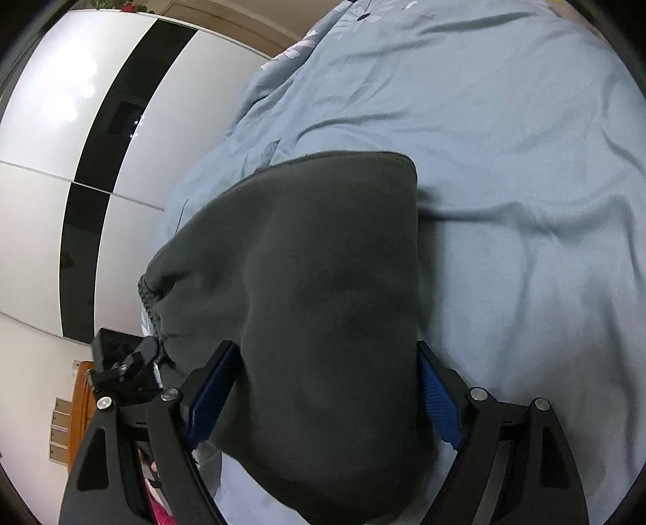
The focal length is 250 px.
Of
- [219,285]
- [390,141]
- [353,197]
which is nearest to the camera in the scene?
[353,197]

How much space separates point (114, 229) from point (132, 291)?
38.5 centimetres

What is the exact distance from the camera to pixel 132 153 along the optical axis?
855 millimetres

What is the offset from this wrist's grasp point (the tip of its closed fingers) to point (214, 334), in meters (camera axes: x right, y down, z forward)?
(-0.063, -0.003, 0.002)

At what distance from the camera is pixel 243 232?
12.5cm

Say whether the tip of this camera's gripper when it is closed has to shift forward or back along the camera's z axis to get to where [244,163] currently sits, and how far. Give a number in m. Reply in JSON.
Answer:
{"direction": "forward", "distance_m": 0.314}

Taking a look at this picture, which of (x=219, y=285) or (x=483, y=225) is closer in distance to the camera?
(x=483, y=225)

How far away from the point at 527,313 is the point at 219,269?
161mm

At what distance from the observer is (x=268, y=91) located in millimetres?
558

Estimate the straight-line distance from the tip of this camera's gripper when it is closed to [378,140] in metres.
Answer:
0.172

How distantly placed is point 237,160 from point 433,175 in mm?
449

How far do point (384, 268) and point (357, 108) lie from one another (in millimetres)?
191

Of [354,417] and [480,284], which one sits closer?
[354,417]

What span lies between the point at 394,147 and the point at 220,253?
15.3 cm

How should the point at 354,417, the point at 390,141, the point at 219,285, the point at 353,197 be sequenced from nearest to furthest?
the point at 354,417
the point at 353,197
the point at 219,285
the point at 390,141

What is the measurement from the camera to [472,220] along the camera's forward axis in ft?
0.383

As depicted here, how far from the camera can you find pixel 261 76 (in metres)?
0.534

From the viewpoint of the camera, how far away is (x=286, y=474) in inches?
3.29

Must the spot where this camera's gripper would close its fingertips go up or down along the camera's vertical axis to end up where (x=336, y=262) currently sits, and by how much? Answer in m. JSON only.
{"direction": "up", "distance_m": 0.043}

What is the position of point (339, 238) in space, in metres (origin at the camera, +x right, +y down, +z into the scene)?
(0.007, -0.017, 0.104)

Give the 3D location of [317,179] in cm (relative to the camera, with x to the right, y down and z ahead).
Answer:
(-0.2, -4.6, 11.0)

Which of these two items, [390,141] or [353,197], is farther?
[390,141]

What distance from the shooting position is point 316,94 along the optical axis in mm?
246

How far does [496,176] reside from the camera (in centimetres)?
10.3

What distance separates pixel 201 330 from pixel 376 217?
0.383ft

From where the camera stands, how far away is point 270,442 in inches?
3.54

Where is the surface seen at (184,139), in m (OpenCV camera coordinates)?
(-0.698, -0.698, 0.975)
